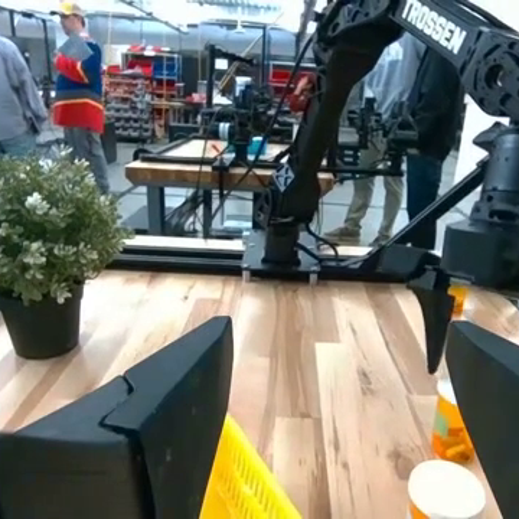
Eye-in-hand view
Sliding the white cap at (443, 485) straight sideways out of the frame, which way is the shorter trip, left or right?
right
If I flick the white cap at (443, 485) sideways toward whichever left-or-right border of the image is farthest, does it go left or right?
left
